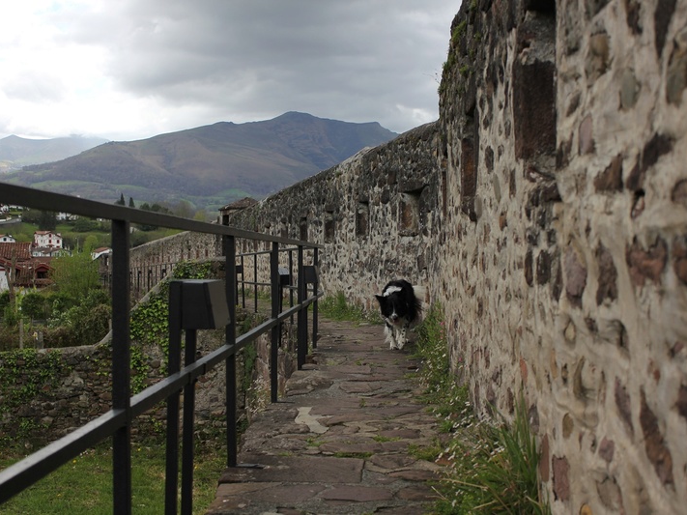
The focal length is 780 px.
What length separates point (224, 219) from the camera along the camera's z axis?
994 inches

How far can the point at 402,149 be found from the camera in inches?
400

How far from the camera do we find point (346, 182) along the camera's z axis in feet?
43.1

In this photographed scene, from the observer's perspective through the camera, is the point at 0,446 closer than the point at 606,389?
No

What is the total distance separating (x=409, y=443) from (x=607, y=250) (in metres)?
2.51

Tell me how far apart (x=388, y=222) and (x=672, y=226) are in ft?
30.7

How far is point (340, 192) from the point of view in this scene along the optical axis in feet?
44.6

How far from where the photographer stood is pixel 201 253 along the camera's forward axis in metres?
27.7

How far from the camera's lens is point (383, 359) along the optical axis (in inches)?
289

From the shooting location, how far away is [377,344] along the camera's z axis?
8.50m

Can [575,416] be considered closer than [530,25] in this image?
Yes

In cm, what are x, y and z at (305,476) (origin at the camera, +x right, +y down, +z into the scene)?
(-18, 103, 366)

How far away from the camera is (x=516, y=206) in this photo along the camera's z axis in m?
3.41

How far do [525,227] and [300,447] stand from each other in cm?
179

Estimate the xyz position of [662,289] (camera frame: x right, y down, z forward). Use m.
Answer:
(0.65, 0.06, 1.58)

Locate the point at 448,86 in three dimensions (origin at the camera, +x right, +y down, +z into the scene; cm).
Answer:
(88, -142, 649)

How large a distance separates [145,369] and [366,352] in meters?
5.70

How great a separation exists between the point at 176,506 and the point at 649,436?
1.74 metres

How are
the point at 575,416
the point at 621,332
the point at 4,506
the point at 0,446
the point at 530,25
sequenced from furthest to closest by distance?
1. the point at 0,446
2. the point at 4,506
3. the point at 530,25
4. the point at 575,416
5. the point at 621,332

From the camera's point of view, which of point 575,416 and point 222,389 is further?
point 222,389

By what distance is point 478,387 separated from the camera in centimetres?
444

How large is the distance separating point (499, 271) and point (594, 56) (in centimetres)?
196

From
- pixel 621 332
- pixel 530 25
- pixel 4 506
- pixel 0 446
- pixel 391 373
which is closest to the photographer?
pixel 621 332
